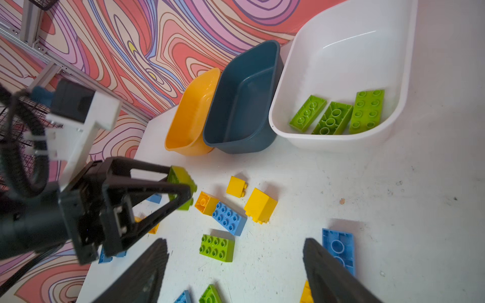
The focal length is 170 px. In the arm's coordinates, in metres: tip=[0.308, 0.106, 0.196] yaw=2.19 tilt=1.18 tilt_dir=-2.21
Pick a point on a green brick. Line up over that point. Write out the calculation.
Green brick: at (369, 100)
Going straight down, the gripper lands at: (316, 264)
Offset right in the image ≈ 0.128 m
Offset up in the image ≈ 0.178 m
Image right, in the arm's axes = (cos(yaw), sin(yaw)) = (cos(2.19), sin(2.19)) = (-0.580, 0.814)
Image up, in the arm's axes = (-sin(yaw), cos(yaw)) = (-0.814, -0.580)
Move = offset right × image right + offset up × image up = 0.128 × (-0.580, 0.814) + 0.178 × (-0.814, -0.580) = (-0.219, 0.001) m
New position = tip + move = (0.308, 0.106) + (-0.219, 0.001) = (0.089, 0.107) m
Distance to move = √((-0.219)² + 0.001²) = 0.219 m
Lined up to begin with (within 0.02 m)? 0.219 ≥ 0.02, so no
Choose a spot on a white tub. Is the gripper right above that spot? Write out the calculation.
White tub: at (351, 52)
Going straight down, the gripper lands at: (316, 264)
Offset right in the image ≈ 0.148 m
Offset up in the image ≈ 0.301 m
Image right, in the arm's axes = (cos(yaw), sin(yaw)) = (cos(2.19), sin(2.19)) = (-0.580, 0.814)
Image up, in the arm's axes = (-sin(yaw), cos(yaw)) = (-0.814, -0.580)
Move = offset right × image right + offset up × image up = 0.148 × (-0.580, 0.814) + 0.301 × (-0.814, -0.580) = (-0.331, -0.054) m
New position = tip + move = (0.308, 0.106) + (-0.331, -0.054) = (-0.023, 0.052) m
Distance to move = √((-0.331)² + (-0.054)²) = 0.335 m
Lined up (within 0.02 m)? 0.335 ≥ 0.02, so no
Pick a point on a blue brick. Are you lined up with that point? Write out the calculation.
Blue brick: at (231, 220)
Going straight down, the gripper lands at: (316, 264)
Offset right in the image ≈ -0.121 m
Offset up in the image ≈ 0.066 m
Image right, in the arm's axes = (cos(yaw), sin(yaw)) = (cos(2.19), sin(2.19)) = (-0.580, 0.814)
Image up, in the arm's axes = (-sin(yaw), cos(yaw)) = (-0.814, -0.580)
Move = offset right × image right + offset up × image up = -0.121 × (-0.580, 0.814) + 0.066 × (-0.814, -0.580) = (0.016, -0.137) m
New position = tip + move = (0.308, 0.106) + (0.016, -0.137) = (0.324, -0.031) m
Distance to move = √(0.016² + (-0.137)²) = 0.138 m
Lined up (within 0.02 m)? 0.138 ≥ 0.02, so no
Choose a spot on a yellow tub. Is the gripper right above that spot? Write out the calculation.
Yellow tub: at (189, 146)
Going straight down, the gripper lands at: (316, 264)
Offset right in the image ≈ -0.207 m
Offset up in the image ≈ 0.225 m
Image right, in the arm's axes = (cos(yaw), sin(yaw)) = (cos(2.19), sin(2.19)) = (-0.580, 0.814)
Image up, in the arm's axes = (-sin(yaw), cos(yaw)) = (-0.814, -0.580)
Move = offset right × image right + offset up × image up = -0.207 × (-0.580, 0.814) + 0.225 × (-0.814, -0.580) = (-0.063, -0.299) m
New position = tip + move = (0.308, 0.106) + (-0.063, -0.299) = (0.245, -0.193) m
Distance to move = √((-0.063)² + (-0.299)²) = 0.306 m
Lined up (within 0.02 m)? 0.306 ≥ 0.02, so no
